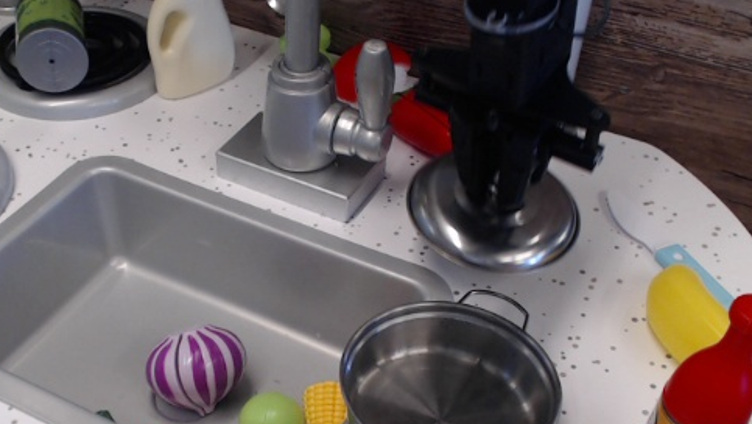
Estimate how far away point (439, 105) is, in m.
0.472
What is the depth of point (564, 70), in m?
0.441
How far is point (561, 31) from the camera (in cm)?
42.6
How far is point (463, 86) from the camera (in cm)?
44.4
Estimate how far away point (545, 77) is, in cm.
43.6
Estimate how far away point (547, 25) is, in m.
0.397
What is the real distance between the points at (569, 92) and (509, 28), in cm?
5.5
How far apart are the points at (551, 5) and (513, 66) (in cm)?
2.9
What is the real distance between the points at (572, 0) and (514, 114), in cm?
5.8
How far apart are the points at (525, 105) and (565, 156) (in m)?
0.032
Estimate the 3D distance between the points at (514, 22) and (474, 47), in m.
0.029
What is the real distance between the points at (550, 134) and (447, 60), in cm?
6.1
